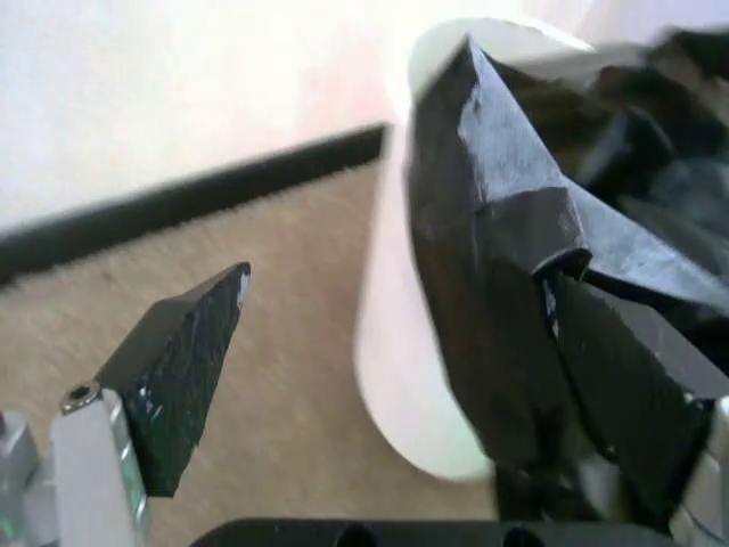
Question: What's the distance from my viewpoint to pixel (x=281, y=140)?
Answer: 20 inches.

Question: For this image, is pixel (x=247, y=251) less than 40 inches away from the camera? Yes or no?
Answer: Yes.

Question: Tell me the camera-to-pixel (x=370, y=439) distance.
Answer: 16 inches.

